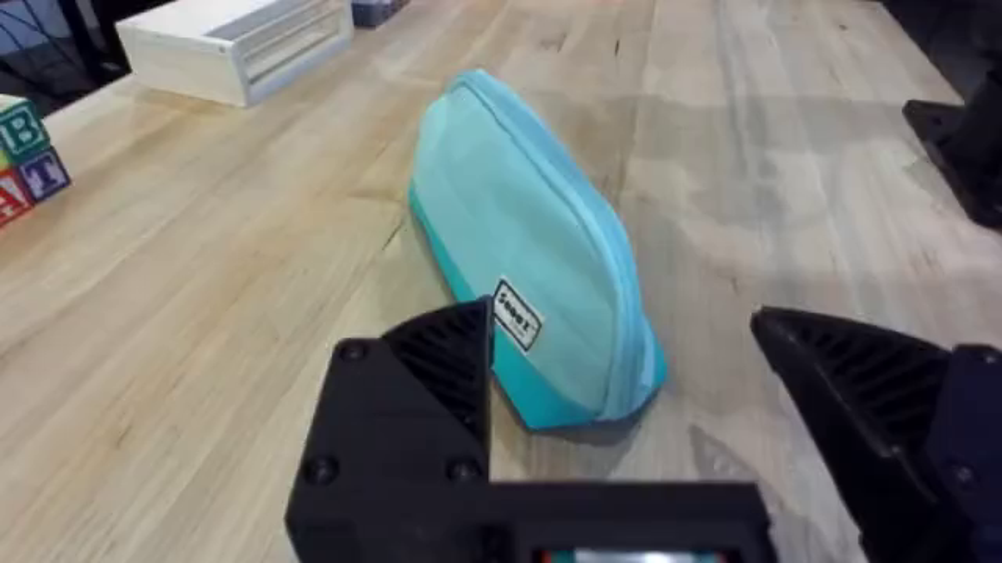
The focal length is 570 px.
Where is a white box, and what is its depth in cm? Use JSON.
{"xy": [213, 49], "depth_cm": 47.6}
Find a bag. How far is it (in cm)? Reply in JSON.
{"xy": [520, 224], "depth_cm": 24.8}
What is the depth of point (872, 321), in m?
0.343
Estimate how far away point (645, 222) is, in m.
0.415
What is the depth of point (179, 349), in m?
0.289
